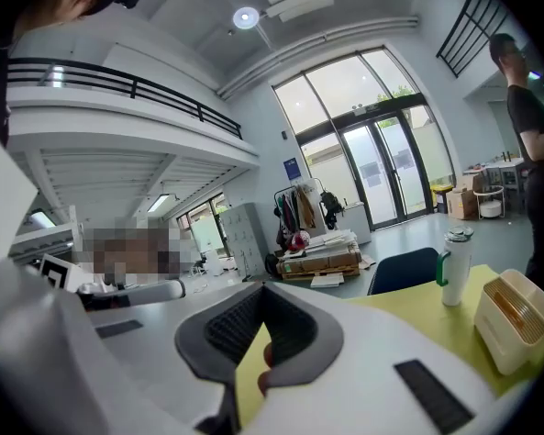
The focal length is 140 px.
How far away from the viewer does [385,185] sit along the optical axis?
2533mm

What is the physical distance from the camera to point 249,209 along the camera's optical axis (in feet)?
10.784

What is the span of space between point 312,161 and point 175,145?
9.151ft

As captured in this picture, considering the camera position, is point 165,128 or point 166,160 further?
point 166,160

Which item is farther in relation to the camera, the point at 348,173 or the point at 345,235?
the point at 348,173

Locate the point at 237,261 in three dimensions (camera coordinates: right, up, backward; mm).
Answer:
(-905, -1138, -3459)

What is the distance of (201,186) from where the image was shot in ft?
13.127

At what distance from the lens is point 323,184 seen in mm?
3093

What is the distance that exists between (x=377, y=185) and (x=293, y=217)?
203.0 centimetres

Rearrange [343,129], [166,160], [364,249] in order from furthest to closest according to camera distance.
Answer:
[343,129] > [364,249] > [166,160]

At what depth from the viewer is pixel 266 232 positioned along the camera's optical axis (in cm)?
353.8

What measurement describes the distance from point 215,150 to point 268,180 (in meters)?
1.520

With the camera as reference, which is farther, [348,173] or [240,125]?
[240,125]

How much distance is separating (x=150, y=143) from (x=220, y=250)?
4084 mm

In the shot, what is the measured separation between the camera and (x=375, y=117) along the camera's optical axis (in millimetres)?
2284

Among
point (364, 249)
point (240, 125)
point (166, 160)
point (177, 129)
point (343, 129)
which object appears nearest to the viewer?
point (177, 129)

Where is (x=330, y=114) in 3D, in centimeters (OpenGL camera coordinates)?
(139.5, 242.2, -270.4)

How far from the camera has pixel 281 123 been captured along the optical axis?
2963 millimetres

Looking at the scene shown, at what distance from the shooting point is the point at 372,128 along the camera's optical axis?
240.0 centimetres

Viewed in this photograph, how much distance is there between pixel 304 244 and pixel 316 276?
525 millimetres

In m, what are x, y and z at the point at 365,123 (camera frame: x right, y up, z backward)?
(2.102, 2.093, -2.432)

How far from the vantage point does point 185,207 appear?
15.824ft

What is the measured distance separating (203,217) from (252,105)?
4.061 m
